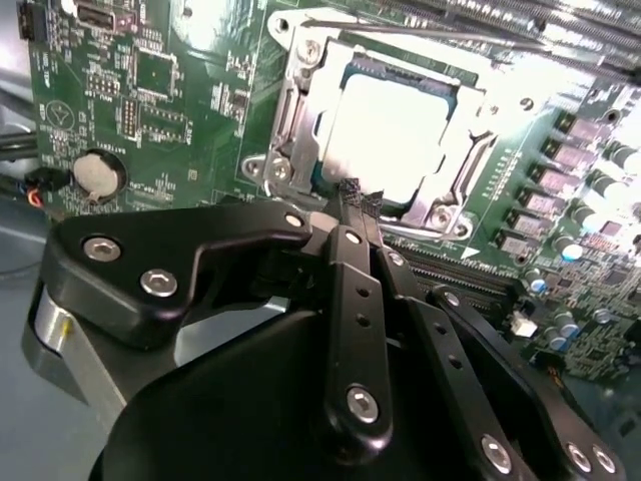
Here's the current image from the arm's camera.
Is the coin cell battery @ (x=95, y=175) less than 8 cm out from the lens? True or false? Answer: False
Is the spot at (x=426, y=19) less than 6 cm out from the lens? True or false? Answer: False
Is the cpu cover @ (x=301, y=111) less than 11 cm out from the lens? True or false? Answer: False
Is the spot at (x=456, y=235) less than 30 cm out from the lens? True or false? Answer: True
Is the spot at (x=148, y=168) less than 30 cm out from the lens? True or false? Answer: True
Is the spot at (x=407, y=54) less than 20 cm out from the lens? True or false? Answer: True
